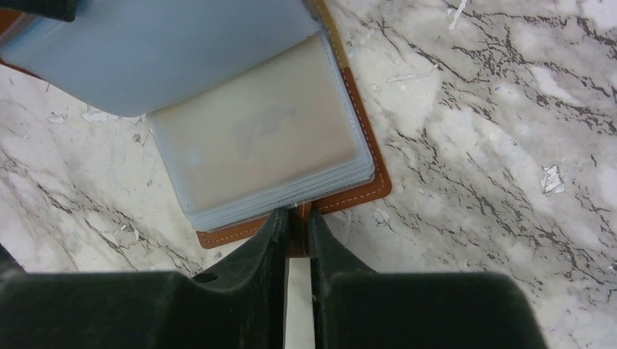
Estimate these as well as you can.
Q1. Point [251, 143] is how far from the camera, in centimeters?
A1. 14.0 cm

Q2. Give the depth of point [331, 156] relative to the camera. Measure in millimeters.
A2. 134 mm

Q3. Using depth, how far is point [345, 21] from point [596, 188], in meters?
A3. 0.119 m

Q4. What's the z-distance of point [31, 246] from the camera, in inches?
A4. 8.5 in

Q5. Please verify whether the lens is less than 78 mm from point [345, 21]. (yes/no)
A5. No

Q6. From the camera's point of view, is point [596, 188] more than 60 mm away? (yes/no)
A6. Yes

